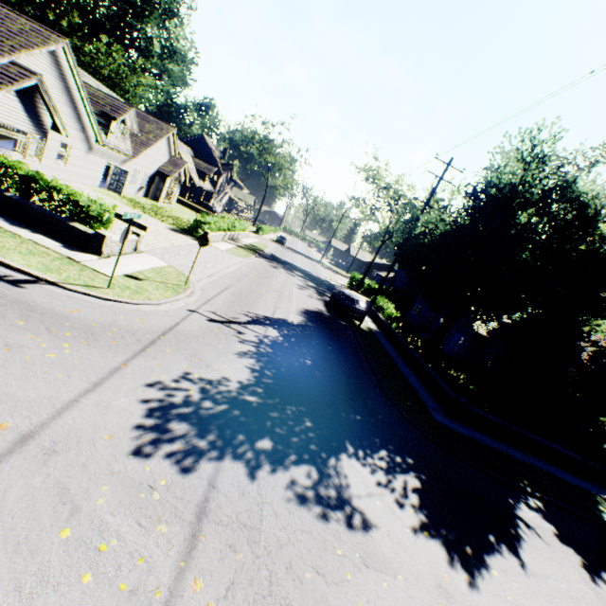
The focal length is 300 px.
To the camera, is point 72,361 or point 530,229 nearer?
point 72,361

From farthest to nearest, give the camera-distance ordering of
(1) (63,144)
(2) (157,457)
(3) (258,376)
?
(1) (63,144) → (3) (258,376) → (2) (157,457)

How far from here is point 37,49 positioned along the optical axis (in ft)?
50.8

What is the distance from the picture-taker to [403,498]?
22.4 feet

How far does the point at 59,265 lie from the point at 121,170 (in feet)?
69.2

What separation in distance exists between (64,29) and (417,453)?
78.7m

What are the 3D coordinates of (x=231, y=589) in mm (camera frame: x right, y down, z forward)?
(-888, 3558, 3764)

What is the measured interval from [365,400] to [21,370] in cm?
929

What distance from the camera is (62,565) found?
3254mm

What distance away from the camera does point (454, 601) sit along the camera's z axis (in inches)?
198

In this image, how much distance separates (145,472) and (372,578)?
3.90 metres

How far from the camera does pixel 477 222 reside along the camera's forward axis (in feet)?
48.7

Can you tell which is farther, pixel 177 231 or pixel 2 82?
pixel 177 231

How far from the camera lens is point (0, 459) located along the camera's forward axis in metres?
3.89

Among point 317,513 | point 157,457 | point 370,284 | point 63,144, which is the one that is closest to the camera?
point 157,457

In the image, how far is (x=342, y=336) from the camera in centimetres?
1738

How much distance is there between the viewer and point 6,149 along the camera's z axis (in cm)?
2227

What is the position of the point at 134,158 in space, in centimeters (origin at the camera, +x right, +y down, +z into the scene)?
(-1504, -1292, 2711)

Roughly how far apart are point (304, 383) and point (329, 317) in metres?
10.8

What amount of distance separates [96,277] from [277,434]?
7627 millimetres

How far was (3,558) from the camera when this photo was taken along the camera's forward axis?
310cm

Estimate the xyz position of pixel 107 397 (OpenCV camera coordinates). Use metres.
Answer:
(-3.61, 1.74, 5.60)

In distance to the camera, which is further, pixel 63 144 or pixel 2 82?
pixel 63 144
